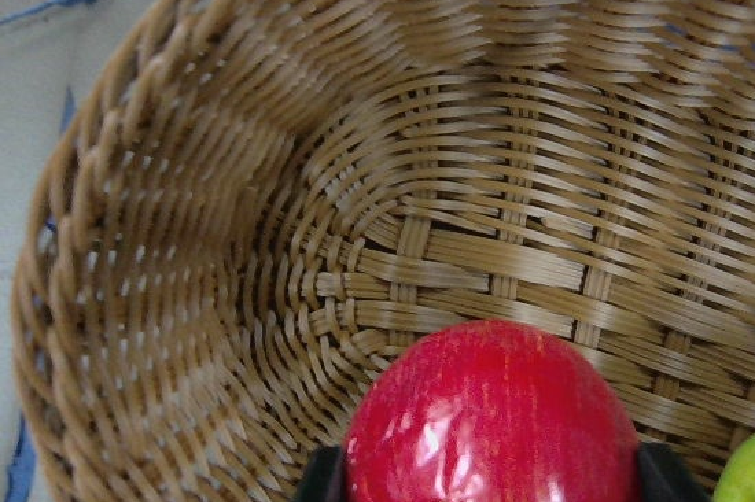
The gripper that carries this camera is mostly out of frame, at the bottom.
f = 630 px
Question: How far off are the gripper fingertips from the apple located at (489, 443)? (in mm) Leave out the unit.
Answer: 33

